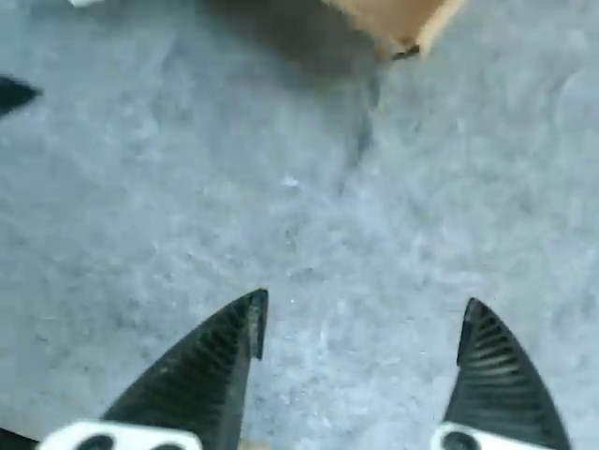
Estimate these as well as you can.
1. Estimate how far from the lens the spot at pixel (585, 305) is. Give it in inches.
Around 7.8 inches.
2. whether the spot at pixel (387, 177) is farther from the viewer than the spot at pixel (297, 409)
Nope.
3. Compute the depth of the spot at pixel (288, 297) in camera coordinates. Give it in inches.
Around 7.7 inches.
4. Can you tell how far the spot at pixel (79, 124) is from the camera, in inches?
Around 7.0 inches.
5. The spot at pixel (138, 255) — depth, in inches?
Around 7.5 inches.
6. does the spot at pixel (211, 257) exceed 4.5 inches in distance from the camera
Yep.
7. I need the actual distance from the spot at pixel (585, 305) to the spot at pixel (387, 177), not the on-screen one. Give it in inches.
Around 4.4 inches.
8. The spot at pixel (79, 124) to the spot at pixel (288, 297), how far, in inches?
Around 4.6 inches.
